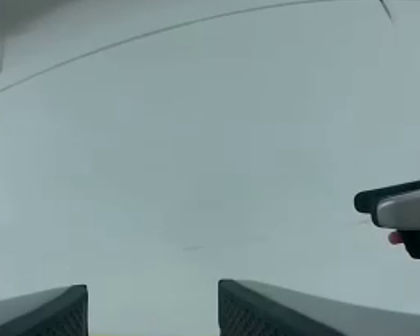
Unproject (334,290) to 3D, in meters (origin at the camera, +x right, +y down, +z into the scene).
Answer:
(0.537, 0.500, 0.939)

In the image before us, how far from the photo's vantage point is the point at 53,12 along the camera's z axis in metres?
1.242

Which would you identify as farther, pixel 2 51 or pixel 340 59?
pixel 2 51

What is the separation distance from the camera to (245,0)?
1158mm

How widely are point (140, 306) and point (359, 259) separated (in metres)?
0.969

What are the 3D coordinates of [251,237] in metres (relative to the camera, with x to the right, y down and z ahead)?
(0.174, 0.285, 0.995)

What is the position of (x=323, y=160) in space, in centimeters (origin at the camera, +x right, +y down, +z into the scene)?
(47.9, -3.1, 102.4)

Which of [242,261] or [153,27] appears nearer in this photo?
[242,261]

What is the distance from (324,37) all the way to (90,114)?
4.038 ft

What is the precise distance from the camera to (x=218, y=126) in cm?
106.9

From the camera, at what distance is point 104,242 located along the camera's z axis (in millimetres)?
1017

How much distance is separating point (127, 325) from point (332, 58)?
1.576 meters

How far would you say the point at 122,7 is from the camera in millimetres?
1202

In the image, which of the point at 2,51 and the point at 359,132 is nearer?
the point at 359,132

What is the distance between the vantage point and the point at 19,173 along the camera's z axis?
1089 millimetres

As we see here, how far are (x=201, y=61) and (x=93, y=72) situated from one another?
578mm

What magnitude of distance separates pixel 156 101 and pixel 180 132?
0.644ft

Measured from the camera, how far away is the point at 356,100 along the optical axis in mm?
1051

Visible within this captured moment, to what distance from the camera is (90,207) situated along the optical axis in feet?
3.426

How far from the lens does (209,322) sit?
0.944 m

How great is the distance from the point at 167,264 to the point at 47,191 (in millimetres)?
735
